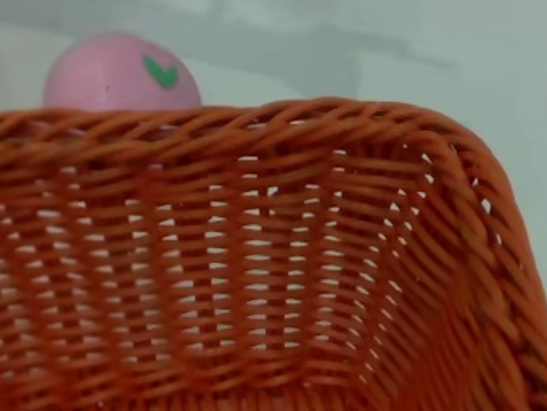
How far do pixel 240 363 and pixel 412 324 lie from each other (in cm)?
6.6

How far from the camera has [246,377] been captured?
345 mm

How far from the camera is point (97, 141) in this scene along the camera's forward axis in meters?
0.279

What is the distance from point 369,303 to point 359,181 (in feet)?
0.166

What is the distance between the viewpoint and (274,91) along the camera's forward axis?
0.506 m

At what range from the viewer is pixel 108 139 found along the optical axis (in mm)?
282

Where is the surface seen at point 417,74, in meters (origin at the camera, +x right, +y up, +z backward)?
(0.081, 0.074, -0.545)

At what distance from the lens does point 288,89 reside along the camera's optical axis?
510 mm

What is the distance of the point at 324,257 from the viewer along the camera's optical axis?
0.321 m

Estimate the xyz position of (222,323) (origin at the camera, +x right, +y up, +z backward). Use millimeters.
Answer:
(-17, -40, -331)

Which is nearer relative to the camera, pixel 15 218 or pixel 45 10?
pixel 15 218

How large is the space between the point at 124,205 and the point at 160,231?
0.048 feet

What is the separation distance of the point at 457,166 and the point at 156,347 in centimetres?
12.0

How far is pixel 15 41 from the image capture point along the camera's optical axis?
1.638 feet

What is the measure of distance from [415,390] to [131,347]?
9.6 cm

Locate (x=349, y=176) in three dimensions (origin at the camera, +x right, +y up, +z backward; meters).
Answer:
(0.024, 0.009, -0.300)

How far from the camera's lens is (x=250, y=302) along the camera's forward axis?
327 millimetres

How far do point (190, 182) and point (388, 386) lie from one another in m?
0.102

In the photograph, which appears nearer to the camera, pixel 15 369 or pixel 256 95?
pixel 15 369

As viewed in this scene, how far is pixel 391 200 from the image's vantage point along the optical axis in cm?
30.6

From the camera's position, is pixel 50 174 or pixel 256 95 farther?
pixel 256 95
